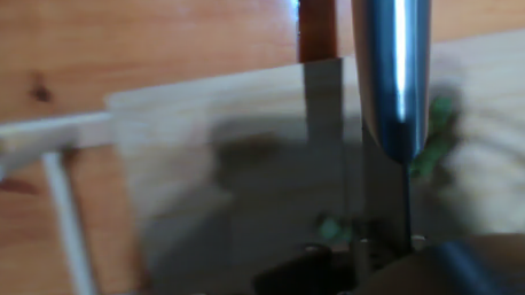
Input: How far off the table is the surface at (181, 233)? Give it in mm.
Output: Measured up from the table, the surface at (181, 233) is at 16 mm.
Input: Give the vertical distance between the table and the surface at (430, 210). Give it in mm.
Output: Measured up from the table, the surface at (430, 210) is at 16 mm.
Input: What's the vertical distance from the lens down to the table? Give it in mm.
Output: The lens's height over the table is 312 mm.
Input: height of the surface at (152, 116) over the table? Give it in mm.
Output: The surface at (152, 116) is 17 mm above the table.
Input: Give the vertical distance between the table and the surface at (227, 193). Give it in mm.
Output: Measured up from the table, the surface at (227, 193) is at 16 mm.
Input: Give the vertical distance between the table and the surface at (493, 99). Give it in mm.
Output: Relative to the table, the height of the surface at (493, 99) is 17 mm.
